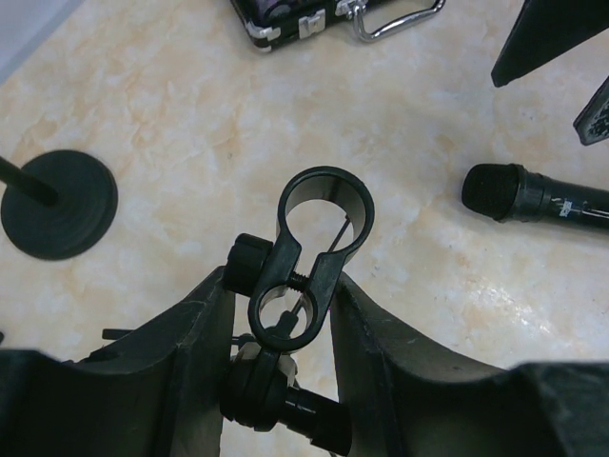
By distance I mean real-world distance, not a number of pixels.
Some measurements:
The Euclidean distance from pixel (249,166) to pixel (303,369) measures 19.1cm.
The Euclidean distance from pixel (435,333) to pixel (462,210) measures 11.2cm.
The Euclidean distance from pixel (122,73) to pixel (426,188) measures 33.4cm.
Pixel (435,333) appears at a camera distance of 34.6cm.
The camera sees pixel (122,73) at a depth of 42.6cm.
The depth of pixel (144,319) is 35.3cm.
